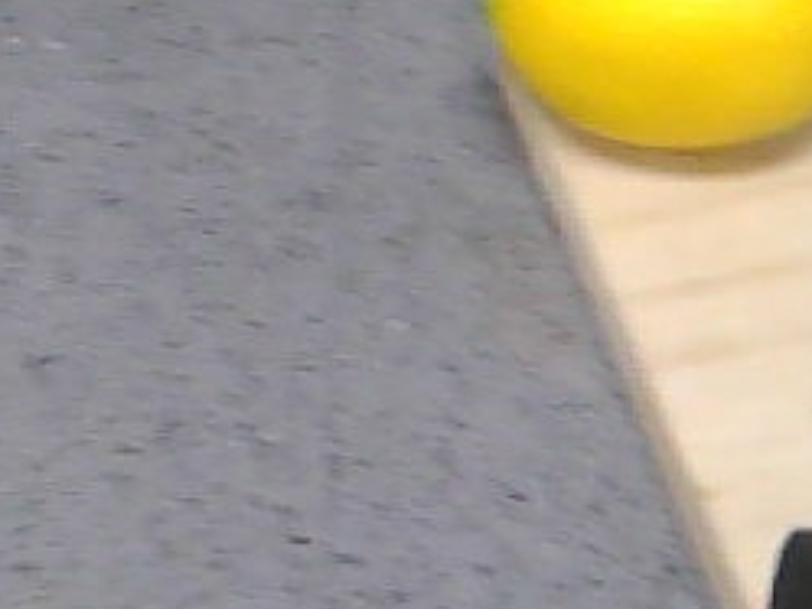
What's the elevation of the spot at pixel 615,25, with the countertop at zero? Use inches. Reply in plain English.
It's 2.5 in up.
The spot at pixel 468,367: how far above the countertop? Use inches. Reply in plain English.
Its height is 0.0 in.
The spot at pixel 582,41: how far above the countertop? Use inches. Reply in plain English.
It's 2.3 in up.
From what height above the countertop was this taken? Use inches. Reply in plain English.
The camera is at 11.5 in.
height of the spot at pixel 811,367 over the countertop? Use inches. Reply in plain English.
It's 0.7 in up.
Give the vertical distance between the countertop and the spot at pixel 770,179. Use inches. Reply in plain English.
Its height is 0.8 in.
